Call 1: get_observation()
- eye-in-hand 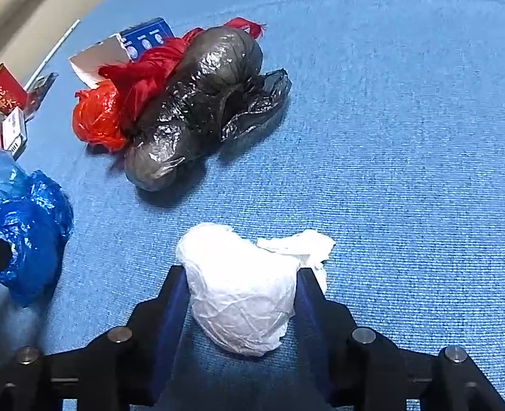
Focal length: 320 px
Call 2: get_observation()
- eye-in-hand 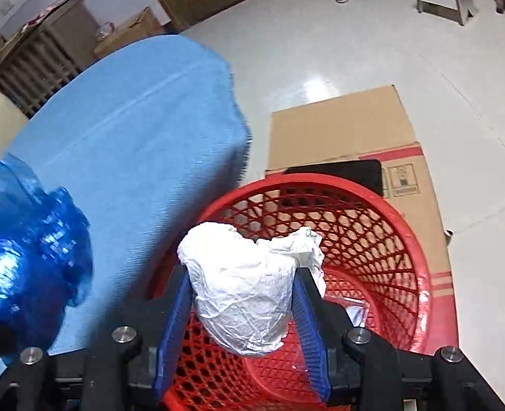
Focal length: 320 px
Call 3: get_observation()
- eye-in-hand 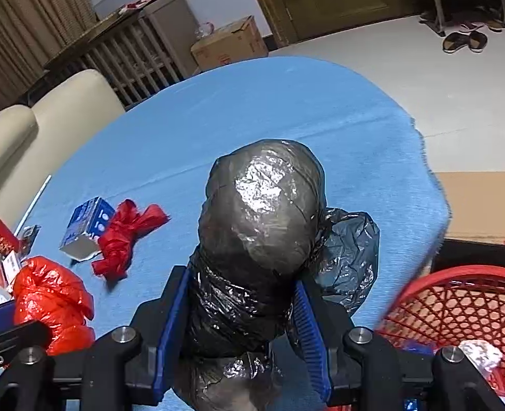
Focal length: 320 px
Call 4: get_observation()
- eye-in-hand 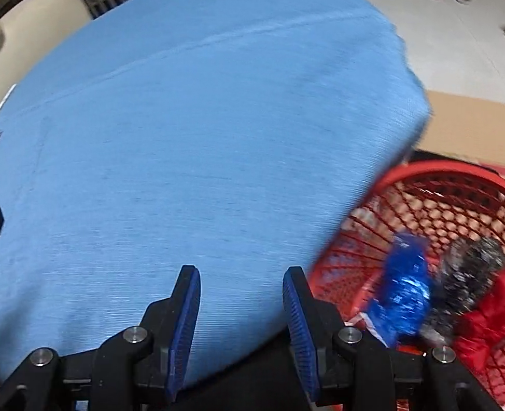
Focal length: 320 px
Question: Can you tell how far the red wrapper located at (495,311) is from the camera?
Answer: Around 8.0 inches.

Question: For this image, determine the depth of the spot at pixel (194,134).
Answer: The spot at pixel (194,134) sits about 10.1 inches away.

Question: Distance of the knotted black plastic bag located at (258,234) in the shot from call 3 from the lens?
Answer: Somewhere near 4.0 inches.

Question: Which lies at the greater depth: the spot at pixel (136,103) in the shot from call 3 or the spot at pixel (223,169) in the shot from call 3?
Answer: The spot at pixel (136,103) in the shot from call 3, it's more distant.

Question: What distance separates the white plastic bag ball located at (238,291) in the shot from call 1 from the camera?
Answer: Roughly 4.6 inches.

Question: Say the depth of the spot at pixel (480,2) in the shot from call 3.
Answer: Estimated at 66.0 inches.

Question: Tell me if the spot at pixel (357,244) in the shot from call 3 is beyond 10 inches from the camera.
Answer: no

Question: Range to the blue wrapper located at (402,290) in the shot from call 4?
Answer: Close to 10.9 inches.

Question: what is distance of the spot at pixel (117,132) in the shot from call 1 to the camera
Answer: Estimated at 7.9 inches.

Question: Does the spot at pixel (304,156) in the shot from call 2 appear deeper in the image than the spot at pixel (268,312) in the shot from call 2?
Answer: yes

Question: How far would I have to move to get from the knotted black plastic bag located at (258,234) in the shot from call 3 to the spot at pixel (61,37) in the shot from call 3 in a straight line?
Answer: Around 135.6 inches, point to point.

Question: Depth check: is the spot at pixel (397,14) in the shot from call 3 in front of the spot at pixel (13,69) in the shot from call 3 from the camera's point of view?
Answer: yes

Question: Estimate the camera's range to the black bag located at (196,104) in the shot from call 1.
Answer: About 6.6 inches.

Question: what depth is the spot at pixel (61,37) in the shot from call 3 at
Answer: It's 95.6 inches away.

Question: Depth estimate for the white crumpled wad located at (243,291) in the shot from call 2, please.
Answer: It's about 4.5 inches away.

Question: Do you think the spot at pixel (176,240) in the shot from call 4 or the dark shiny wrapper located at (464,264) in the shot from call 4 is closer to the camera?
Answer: That would be the spot at pixel (176,240) in the shot from call 4.

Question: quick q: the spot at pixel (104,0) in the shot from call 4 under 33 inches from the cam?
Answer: no

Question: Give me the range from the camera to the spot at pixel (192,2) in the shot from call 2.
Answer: 89.9 inches from the camera.

